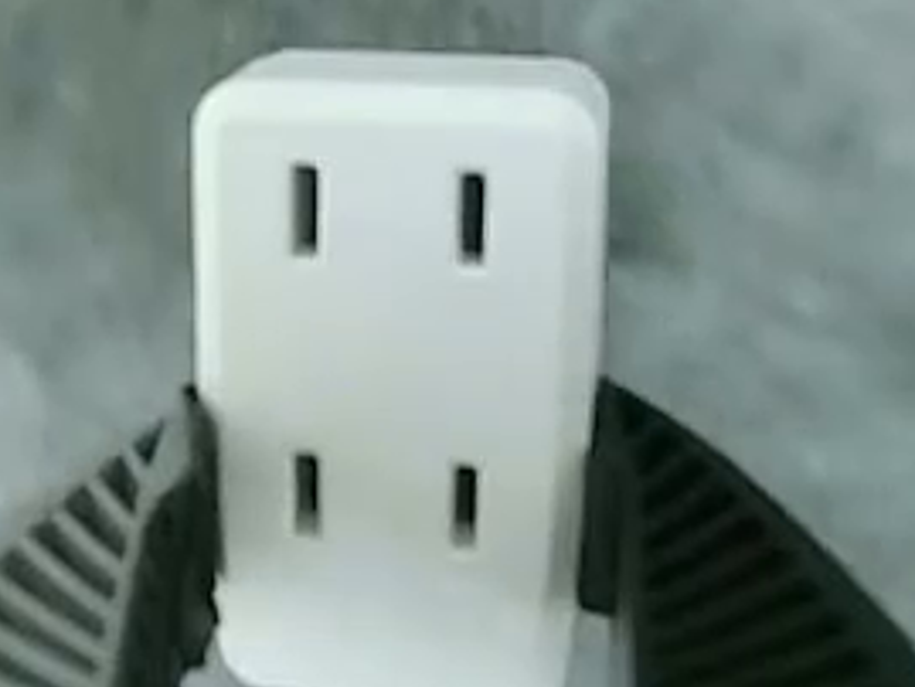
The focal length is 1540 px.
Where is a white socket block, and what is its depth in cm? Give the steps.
Location: (396, 202)
Opposite edges: (201, 396), (589, 407)
Size in pixels = √((589 - 201)² + (407 - 396)²) = 388 px
Actual size ≈ 2.8 cm
Distance = focal length × actual size / size in pixels = 1540 × 2.8 / 388 = 11.1 cm
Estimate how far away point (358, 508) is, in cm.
11.2
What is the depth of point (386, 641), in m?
0.116
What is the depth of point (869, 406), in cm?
12.7
